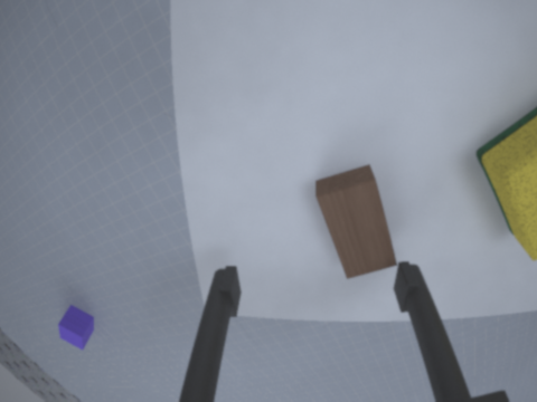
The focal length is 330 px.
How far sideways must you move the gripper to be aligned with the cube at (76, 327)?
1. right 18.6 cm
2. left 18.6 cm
2
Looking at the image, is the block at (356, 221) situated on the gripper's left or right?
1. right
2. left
1
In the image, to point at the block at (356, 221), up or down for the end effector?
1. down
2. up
2
